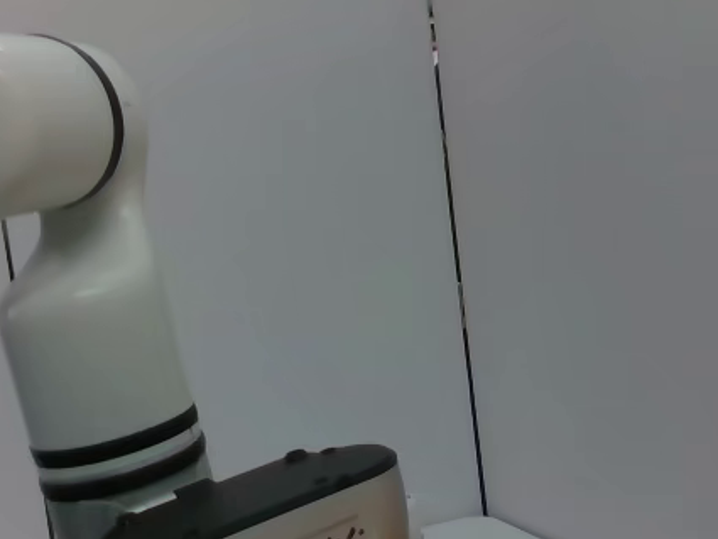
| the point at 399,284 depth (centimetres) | 96.6 |
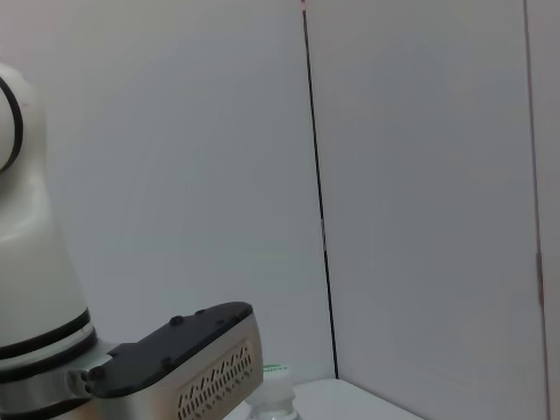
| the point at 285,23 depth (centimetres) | 96.0 |
